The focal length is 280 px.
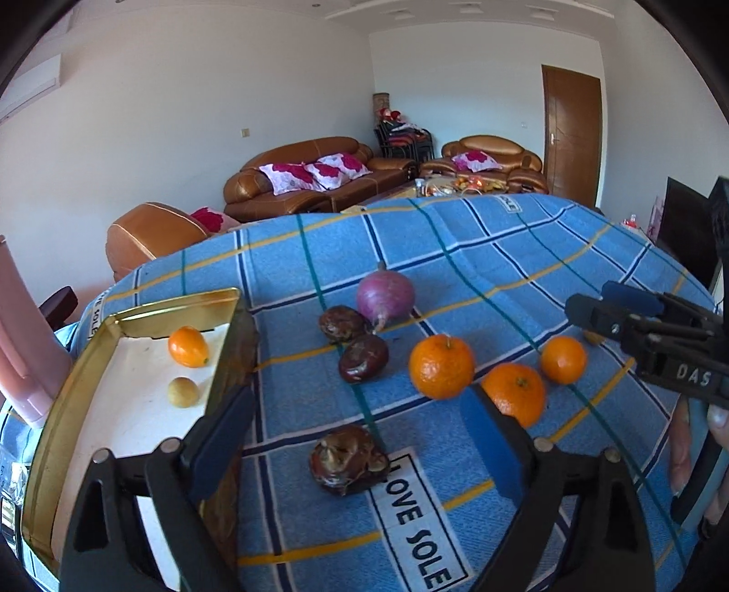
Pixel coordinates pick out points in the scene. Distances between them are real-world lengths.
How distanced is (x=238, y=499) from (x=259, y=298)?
8.18 inches

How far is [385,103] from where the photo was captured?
3.434 metres

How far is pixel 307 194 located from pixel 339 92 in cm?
224.1

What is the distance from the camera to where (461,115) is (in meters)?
3.021

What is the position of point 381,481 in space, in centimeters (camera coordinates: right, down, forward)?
(1.5, 10.1, 14.3)

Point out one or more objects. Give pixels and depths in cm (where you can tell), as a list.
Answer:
- chestnut (349, 460): 13.3 cm
- tin (64, 410)

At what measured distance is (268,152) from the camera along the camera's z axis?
7.654ft

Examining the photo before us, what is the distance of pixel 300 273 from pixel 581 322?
26.6cm

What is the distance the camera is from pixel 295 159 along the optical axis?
2.451 metres

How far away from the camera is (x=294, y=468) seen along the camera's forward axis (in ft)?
0.502

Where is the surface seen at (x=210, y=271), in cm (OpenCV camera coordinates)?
(-17.1, -4.8, 29.3)

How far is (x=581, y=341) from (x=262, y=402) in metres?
0.287

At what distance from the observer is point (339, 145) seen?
9.418ft

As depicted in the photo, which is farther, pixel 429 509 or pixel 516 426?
pixel 429 509

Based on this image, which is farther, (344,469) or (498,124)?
(498,124)

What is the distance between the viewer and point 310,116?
2689mm

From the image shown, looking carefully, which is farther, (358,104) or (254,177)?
(358,104)

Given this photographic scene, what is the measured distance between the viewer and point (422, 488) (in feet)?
0.440
